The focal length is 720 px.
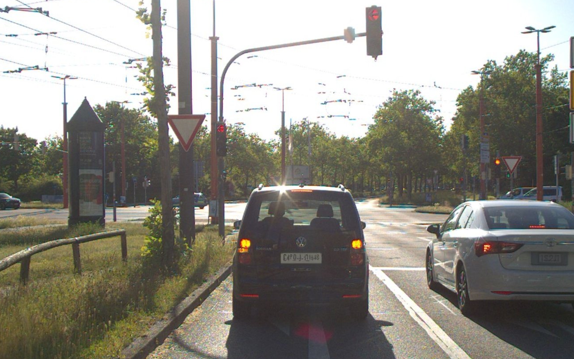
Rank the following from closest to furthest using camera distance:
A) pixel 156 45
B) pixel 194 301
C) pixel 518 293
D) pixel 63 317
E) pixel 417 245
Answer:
1. pixel 63 317
2. pixel 518 293
3. pixel 194 301
4. pixel 156 45
5. pixel 417 245

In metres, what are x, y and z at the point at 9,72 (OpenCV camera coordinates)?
(-8.78, -3.23, 23.01)

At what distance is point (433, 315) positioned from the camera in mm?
9073

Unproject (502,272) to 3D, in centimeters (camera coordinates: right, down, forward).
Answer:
(261, 107, 861)

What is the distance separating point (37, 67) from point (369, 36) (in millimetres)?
10802

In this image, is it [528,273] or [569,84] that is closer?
[528,273]

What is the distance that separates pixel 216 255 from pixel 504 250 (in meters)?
7.10

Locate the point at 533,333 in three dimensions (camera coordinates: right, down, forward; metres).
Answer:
(2.78, 1.65, 7.96)

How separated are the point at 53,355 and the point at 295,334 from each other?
3034 millimetres

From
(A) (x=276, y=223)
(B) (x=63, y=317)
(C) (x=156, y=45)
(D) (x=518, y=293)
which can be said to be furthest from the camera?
(C) (x=156, y=45)

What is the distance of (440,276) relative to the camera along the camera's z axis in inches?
460

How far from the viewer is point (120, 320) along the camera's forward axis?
780 cm

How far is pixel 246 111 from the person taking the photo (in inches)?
1332

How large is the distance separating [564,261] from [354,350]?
3112 mm

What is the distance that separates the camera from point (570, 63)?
73.5 feet

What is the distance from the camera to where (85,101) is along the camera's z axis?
31.1 meters

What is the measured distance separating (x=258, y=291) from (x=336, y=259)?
1.00 m

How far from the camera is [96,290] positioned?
8.10m

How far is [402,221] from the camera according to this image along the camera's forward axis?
134 ft

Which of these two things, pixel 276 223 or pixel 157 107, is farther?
pixel 157 107

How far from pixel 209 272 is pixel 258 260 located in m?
4.24

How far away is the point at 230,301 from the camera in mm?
10575

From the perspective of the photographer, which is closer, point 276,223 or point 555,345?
point 555,345
